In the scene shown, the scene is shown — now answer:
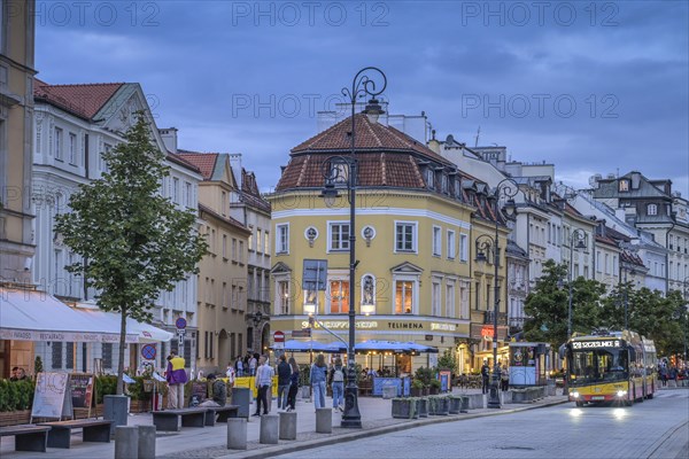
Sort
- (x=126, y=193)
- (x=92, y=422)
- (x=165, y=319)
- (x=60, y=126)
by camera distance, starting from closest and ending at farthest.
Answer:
(x=92, y=422) < (x=126, y=193) < (x=60, y=126) < (x=165, y=319)

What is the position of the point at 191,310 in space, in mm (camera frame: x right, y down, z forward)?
(-7876, 4159, 73500)

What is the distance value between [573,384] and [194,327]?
24789 millimetres

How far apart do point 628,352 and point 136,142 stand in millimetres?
27368

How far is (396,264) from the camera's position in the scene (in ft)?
254

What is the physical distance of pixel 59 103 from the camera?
52.7 metres

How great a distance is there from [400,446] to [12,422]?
797cm

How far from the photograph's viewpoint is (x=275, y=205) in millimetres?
79500

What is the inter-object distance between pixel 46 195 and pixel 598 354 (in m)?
22.1

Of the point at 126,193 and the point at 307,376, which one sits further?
the point at 307,376

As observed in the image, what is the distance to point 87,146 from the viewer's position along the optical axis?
56844 millimetres

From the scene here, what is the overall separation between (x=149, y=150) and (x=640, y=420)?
17.5 meters

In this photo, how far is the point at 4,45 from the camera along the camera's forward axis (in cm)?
3497

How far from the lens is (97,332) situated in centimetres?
3369

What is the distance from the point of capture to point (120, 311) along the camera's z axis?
119ft

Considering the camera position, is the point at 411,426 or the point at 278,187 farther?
the point at 278,187

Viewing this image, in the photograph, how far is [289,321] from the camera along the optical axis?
7762cm

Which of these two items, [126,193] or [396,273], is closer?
[126,193]

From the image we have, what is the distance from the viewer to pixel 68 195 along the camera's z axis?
54.6 m

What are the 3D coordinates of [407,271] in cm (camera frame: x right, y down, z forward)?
(339, 227, 7744)

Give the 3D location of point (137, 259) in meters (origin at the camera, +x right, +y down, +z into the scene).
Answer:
(-5.20, 0.76, 35.91)

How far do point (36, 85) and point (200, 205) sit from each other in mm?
21984

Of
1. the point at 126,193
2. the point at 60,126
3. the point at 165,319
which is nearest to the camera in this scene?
the point at 126,193
